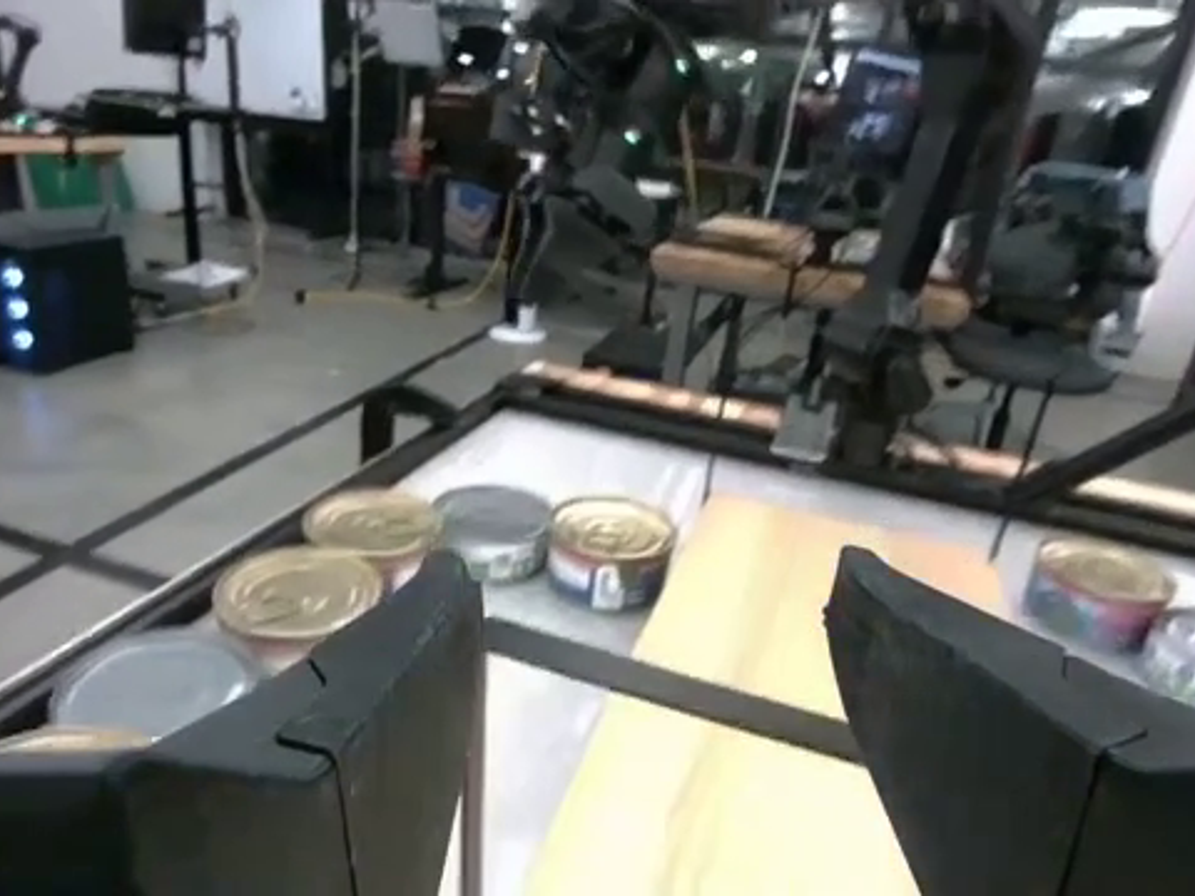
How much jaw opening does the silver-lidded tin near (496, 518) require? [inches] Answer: Around 2.8 inches.
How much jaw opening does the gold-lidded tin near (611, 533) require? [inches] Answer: Around 3.2 inches.
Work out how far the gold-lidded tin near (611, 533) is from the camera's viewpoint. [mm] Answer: Around 544 millimeters.
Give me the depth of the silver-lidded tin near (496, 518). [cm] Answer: Around 57.9 centimeters.
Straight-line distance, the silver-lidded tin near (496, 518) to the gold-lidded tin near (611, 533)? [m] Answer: Around 0.088 meters.
